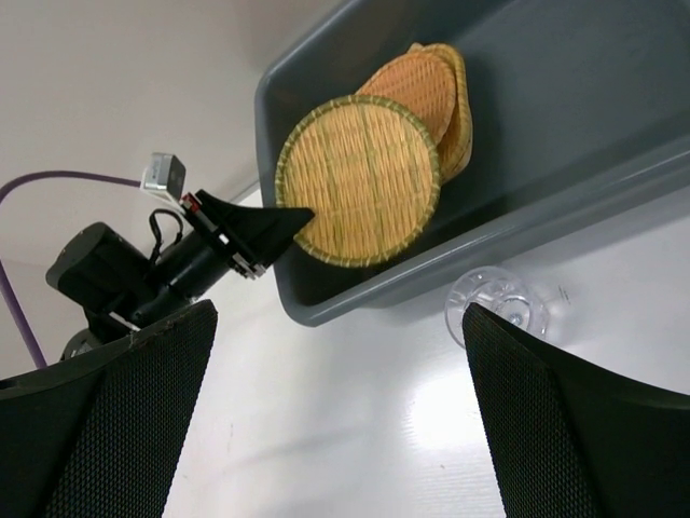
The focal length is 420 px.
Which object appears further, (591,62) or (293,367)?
(293,367)

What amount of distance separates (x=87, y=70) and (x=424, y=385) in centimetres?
57.3

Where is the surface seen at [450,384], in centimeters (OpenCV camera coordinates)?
(11.0, 14.8, 48.7)

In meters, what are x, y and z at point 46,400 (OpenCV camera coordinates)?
(-0.051, 0.024, 0.069)

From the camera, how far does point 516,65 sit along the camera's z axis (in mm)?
517

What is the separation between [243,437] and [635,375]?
550 mm

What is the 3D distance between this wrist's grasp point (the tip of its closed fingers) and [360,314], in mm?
438

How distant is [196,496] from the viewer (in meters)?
0.71

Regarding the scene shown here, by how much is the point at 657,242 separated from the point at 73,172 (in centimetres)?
80.4

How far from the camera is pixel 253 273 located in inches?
17.94

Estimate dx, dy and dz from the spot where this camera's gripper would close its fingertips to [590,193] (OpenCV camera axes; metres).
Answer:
(0.178, -0.064, 0.158)

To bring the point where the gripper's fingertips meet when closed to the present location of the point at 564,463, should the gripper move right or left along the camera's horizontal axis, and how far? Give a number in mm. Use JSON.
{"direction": "right", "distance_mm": 45}

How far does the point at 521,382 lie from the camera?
97 mm

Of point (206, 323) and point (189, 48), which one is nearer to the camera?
point (206, 323)

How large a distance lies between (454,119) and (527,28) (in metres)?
0.16

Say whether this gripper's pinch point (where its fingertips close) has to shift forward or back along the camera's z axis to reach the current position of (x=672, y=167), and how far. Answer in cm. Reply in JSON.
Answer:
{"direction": "forward", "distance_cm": 13.4}

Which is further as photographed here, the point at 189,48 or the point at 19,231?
the point at 19,231

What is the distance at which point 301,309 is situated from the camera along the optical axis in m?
0.45

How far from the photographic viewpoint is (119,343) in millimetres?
102

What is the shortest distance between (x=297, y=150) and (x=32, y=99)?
1.232ft

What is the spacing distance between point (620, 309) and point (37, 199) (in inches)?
34.54

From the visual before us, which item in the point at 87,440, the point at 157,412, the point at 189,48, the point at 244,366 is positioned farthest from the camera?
the point at 244,366

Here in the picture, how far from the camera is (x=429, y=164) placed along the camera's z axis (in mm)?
414

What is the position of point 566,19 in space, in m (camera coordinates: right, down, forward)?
(0.248, -0.276, 0.490)

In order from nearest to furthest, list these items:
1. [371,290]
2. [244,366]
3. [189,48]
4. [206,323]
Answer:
[206,323] < [371,290] < [189,48] < [244,366]

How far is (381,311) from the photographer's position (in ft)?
1.85

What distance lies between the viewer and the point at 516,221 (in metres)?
0.33
